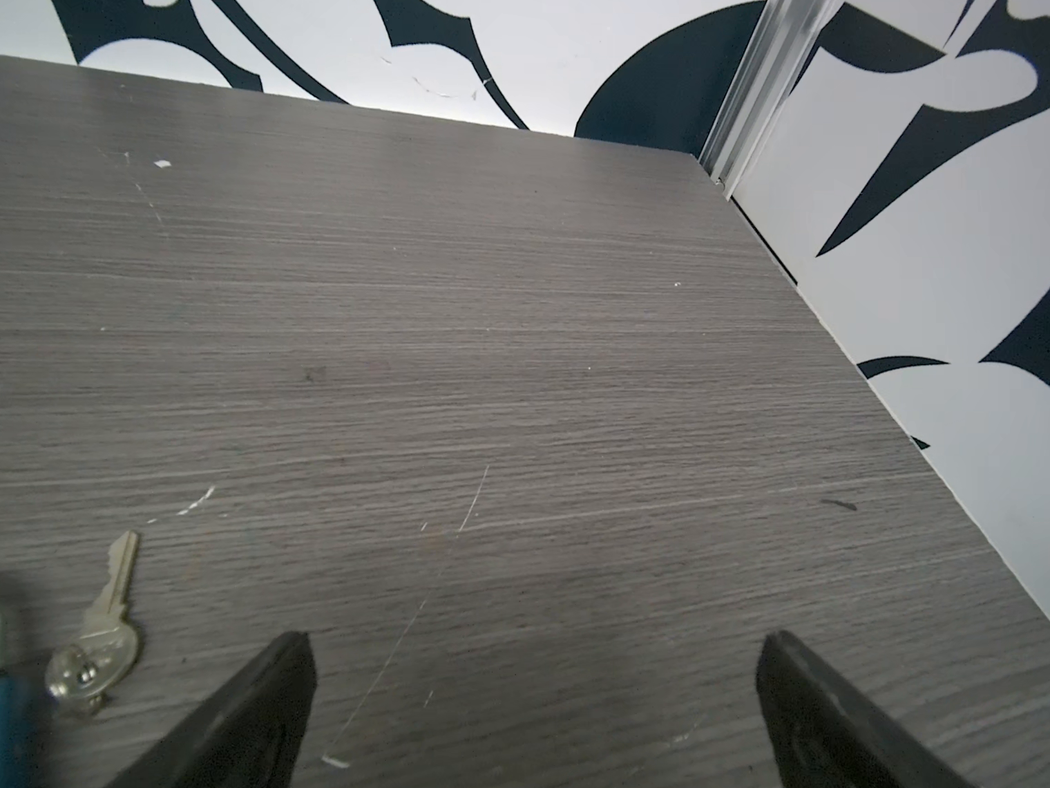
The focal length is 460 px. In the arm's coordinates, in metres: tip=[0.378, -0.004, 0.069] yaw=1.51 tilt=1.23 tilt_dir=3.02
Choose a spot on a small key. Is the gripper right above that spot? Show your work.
Small key: at (87, 664)
Going straight down, the gripper lands at: (500, 716)
Offset right in the image ≈ -0.111 m
Offset up in the image ≈ 0.007 m
Image right, in the arm's axes = (cos(yaw), sin(yaw)) = (cos(1.51), sin(1.51)) = (0.061, 0.998)
Image up, in the arm's axes = (-sin(yaw), cos(yaw)) = (-0.998, 0.061)
Move = offset right × image right + offset up × image up = -0.111 × (0.061, 0.998) + 0.007 × (-0.998, 0.061) = (-0.014, -0.110) m
New position = tip + move = (0.378, -0.004) + (-0.014, -0.110) = (0.364, -0.114) m
Length of the move = √((-0.014)² + (-0.110)²) = 0.111 m
Lined up (within 0.02 m)? 0.111 ≥ 0.02, so no
